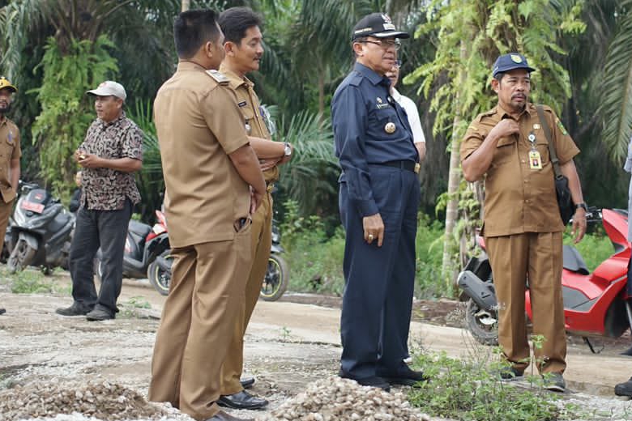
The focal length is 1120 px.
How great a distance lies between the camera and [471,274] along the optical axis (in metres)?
8.67

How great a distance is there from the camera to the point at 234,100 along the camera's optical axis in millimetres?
4861

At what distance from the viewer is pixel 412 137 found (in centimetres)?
591

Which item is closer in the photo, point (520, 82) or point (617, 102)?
point (520, 82)

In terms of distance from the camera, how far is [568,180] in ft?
19.6

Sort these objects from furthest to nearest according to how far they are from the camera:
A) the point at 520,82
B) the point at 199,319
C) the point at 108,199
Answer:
the point at 108,199, the point at 520,82, the point at 199,319

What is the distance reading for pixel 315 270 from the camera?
16.0 metres

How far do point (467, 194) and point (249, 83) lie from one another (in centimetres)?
623

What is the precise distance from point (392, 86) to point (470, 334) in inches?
126

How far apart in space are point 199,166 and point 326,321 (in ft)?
20.0

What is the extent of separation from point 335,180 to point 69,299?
12.8 meters

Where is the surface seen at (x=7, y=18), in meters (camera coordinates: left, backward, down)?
(4.34, -16.03, -2.72)

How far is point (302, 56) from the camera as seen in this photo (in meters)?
21.0

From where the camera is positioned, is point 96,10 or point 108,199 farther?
point 96,10

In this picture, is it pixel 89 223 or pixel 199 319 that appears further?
pixel 89 223

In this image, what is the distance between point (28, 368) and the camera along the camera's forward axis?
21.4 ft

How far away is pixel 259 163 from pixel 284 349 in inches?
97.0

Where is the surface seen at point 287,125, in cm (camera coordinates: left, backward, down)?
(54, -2117, -162)

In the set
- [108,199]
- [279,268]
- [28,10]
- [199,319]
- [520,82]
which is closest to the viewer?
[199,319]

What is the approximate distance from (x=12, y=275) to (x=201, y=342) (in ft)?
32.3

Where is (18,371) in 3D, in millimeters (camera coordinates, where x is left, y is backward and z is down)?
(1664, -6489, 897)

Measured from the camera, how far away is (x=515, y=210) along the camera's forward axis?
585cm

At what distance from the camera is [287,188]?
20331mm
